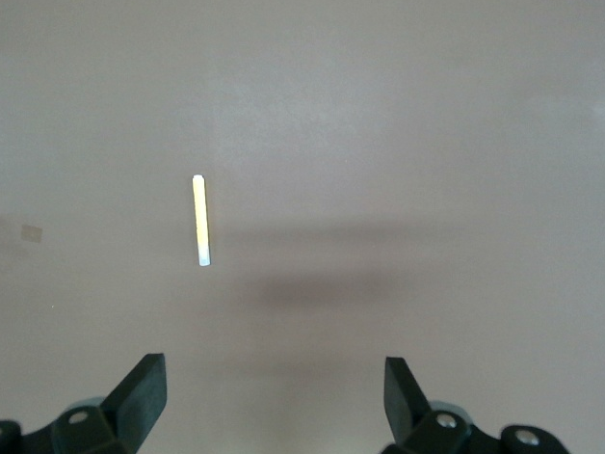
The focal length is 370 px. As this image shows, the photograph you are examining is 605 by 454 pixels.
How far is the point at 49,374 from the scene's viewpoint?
0.591m

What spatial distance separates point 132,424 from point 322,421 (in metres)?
0.556

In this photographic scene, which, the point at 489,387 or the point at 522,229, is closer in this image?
the point at 522,229

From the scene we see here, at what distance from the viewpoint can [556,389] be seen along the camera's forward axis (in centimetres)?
60.0

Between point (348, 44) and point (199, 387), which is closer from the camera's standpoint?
point (348, 44)

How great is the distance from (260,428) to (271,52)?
581mm

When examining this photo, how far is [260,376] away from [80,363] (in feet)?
0.944

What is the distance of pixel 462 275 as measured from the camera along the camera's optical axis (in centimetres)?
56.9

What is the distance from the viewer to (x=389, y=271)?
567mm

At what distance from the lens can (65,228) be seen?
1.816ft

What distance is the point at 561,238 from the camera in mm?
561

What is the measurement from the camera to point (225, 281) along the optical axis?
22.37 inches

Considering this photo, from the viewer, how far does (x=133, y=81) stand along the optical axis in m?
0.520

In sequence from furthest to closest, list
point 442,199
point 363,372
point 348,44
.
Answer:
point 363,372 → point 442,199 → point 348,44

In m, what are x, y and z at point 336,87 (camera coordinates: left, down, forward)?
(-0.048, -0.197, 0.524)

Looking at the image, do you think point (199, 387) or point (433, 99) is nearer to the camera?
point (433, 99)

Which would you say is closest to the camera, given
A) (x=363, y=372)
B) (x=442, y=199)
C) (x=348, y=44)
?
(x=348, y=44)

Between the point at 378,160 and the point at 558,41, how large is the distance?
29.7 centimetres

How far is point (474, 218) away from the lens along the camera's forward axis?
0.555 metres

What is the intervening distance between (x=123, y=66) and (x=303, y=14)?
0.260 metres

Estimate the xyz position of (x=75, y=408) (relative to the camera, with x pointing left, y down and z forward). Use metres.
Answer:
(0.067, 0.054, 0.110)

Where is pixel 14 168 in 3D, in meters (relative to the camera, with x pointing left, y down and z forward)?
(0.419, -0.086, 0.539)

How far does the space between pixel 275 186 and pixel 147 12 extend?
29.4cm
